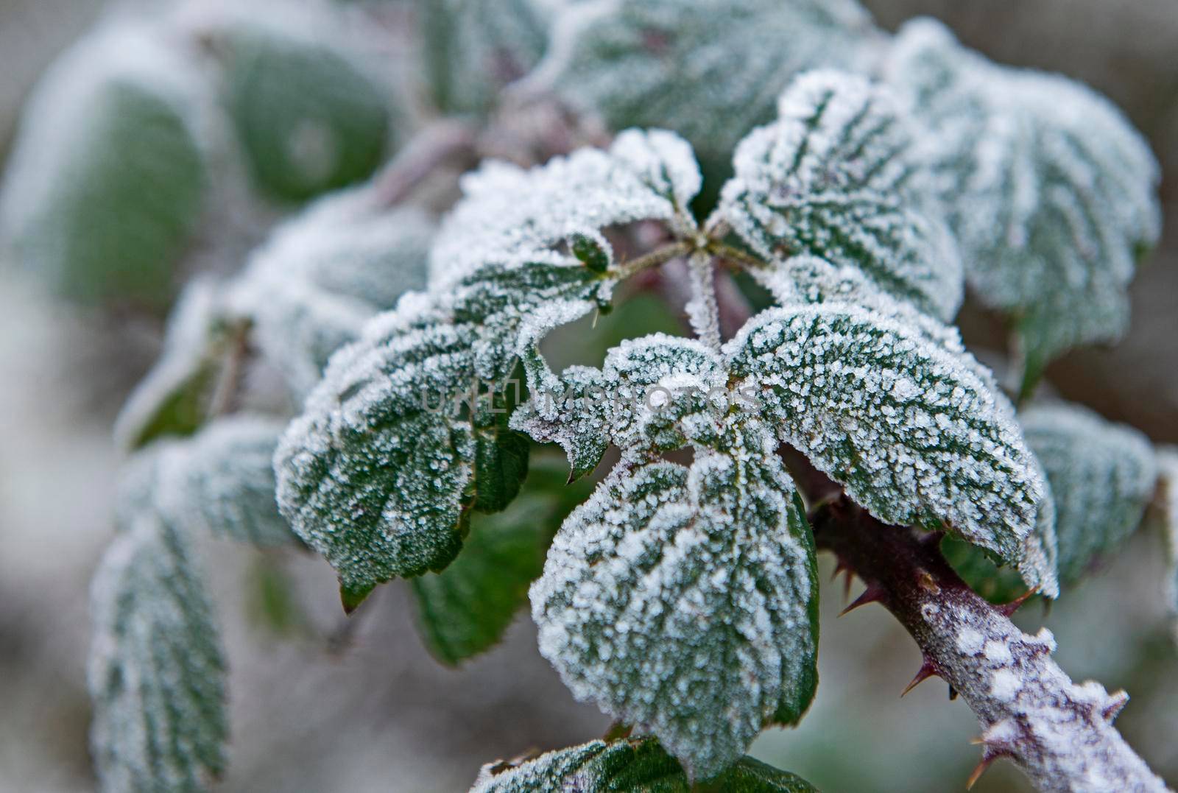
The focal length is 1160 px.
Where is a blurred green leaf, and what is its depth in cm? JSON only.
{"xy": [303, 113], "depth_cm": 20.3}
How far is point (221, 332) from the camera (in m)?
0.151
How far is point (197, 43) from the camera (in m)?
0.207
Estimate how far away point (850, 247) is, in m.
0.112
